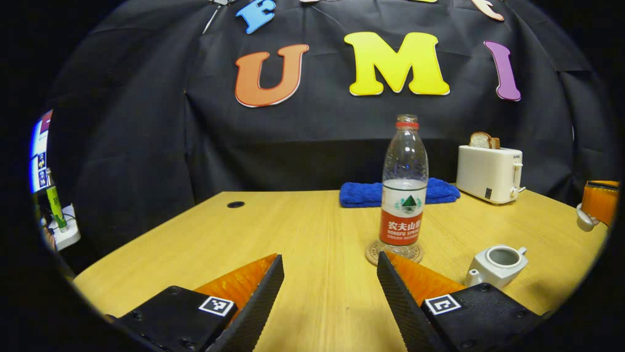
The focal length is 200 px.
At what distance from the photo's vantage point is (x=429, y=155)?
1.833 feet

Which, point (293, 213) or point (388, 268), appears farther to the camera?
point (293, 213)

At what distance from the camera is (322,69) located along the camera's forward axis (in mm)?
588

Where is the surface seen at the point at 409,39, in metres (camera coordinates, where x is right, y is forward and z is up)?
(0.327, 0.482, 0.562)

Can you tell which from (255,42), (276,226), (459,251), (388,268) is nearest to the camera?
(388,268)

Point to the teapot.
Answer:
(496, 261)

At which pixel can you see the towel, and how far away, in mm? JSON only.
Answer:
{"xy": [372, 193], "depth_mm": 511}

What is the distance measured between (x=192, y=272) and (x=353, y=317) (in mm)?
231

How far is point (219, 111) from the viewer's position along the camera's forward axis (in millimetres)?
671

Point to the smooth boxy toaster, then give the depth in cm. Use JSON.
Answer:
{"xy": [489, 165], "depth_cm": 35.8}

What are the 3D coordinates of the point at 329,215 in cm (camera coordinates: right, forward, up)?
(3.8, 44.1, -10.3)

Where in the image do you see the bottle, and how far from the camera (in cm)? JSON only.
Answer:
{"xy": [404, 191], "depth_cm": 22.2}

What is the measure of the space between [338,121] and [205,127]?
53.7 centimetres

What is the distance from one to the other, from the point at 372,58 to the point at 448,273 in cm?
69.7

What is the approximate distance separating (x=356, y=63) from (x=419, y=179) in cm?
55.3

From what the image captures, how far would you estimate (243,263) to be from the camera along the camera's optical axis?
260 millimetres

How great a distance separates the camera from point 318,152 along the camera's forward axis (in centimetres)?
63.0

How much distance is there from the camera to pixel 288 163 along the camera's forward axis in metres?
0.66

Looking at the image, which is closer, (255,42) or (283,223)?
(283,223)

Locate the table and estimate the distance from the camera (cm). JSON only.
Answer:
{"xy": [286, 239], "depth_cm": 34.0}

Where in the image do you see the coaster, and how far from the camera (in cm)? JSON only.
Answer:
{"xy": [374, 253], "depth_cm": 26.6}

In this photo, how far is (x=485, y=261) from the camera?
0.365 feet

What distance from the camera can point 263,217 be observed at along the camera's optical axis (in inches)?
17.59
